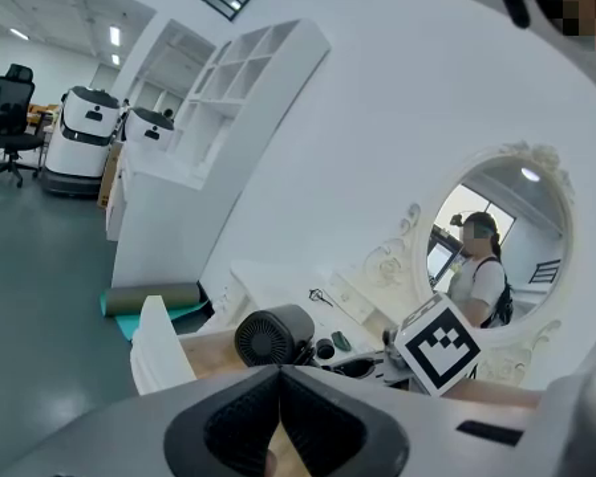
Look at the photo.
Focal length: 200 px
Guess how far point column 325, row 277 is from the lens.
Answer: Point column 325, row 277 sits about 779mm away.
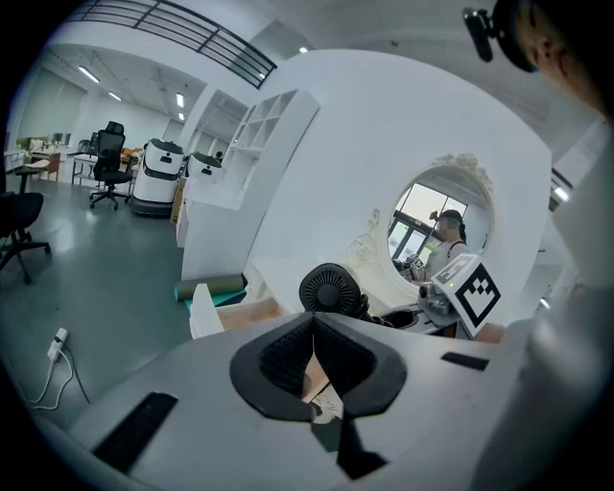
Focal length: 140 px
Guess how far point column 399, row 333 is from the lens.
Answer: Point column 399, row 333 sits about 69mm away.
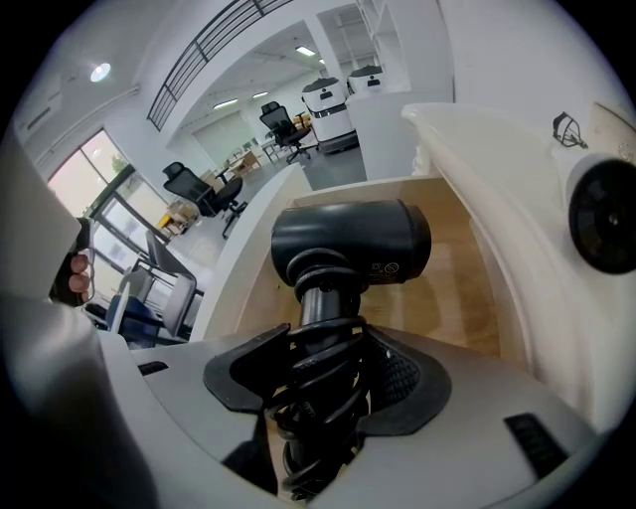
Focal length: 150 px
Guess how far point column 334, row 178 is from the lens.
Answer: Point column 334, row 178 sits about 1606mm away.
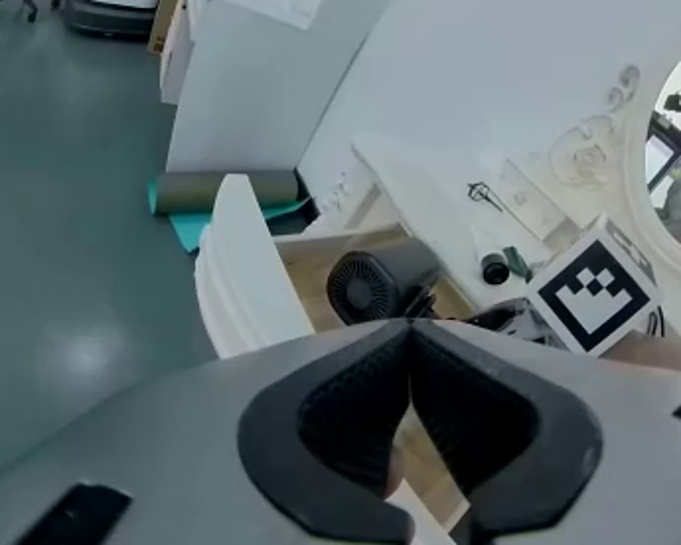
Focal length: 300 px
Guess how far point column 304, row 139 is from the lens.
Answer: Point column 304, row 139 sits about 1235mm away.
